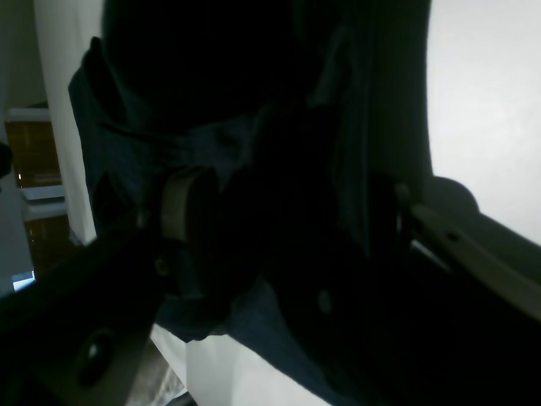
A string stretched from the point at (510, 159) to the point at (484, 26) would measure 0.032 m.
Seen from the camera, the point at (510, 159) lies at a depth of 0.071 m.
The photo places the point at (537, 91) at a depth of 0.065 m.
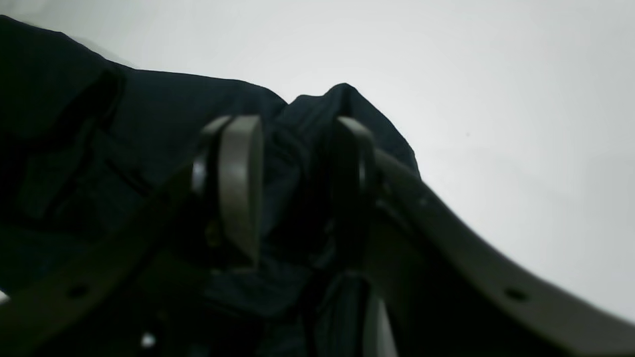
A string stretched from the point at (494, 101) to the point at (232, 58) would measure 0.187 m.
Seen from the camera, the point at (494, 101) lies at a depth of 0.231 m.
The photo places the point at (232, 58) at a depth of 0.278 m.
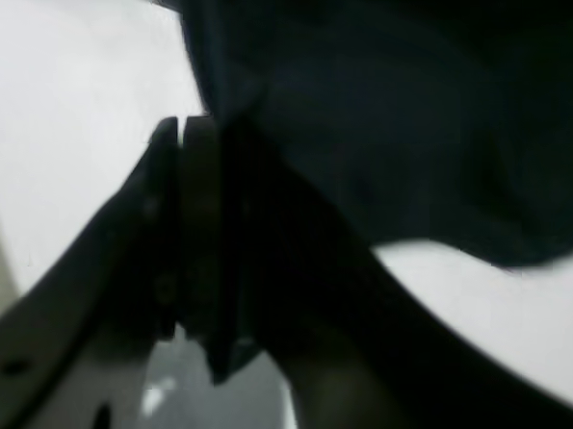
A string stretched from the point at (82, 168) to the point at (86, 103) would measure 0.043 m.
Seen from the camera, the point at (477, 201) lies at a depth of 0.323 m.
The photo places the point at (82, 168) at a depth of 0.327 m.
